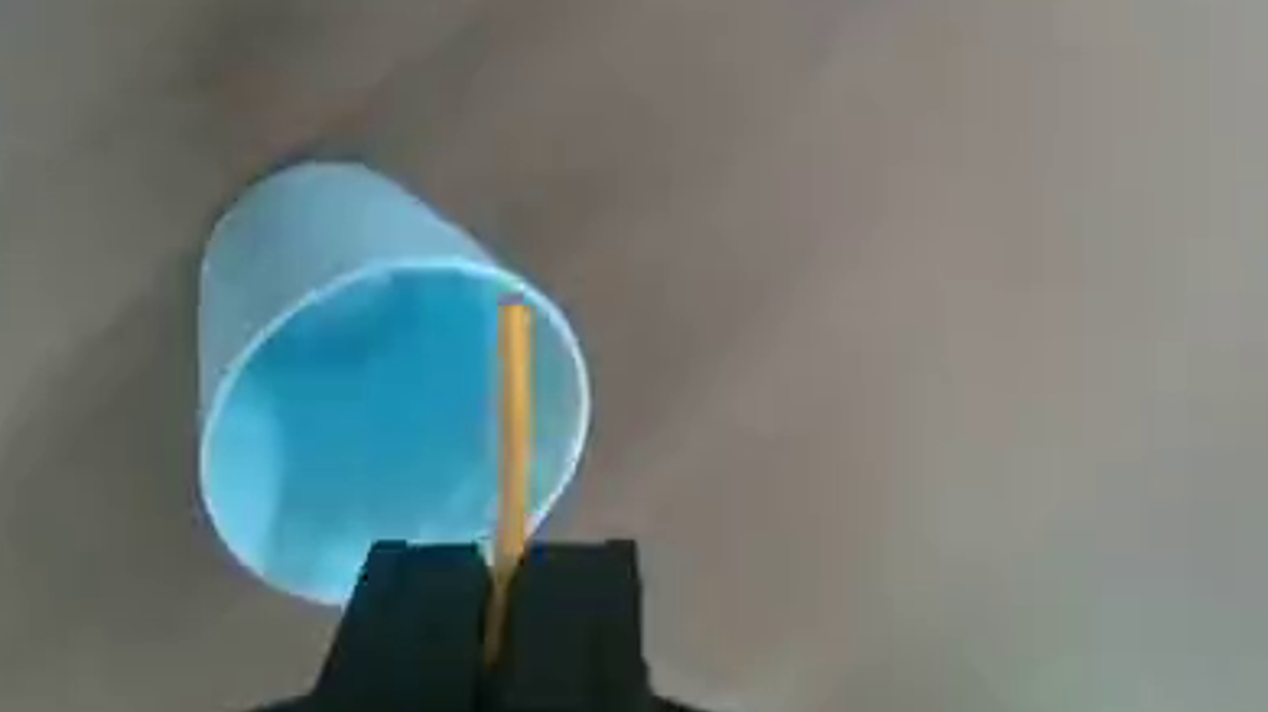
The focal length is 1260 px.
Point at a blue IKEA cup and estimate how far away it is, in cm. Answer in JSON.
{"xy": [388, 382], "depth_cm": 30.4}
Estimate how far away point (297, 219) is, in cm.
25.9
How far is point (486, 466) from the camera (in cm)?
27.2
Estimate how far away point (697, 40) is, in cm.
32.3
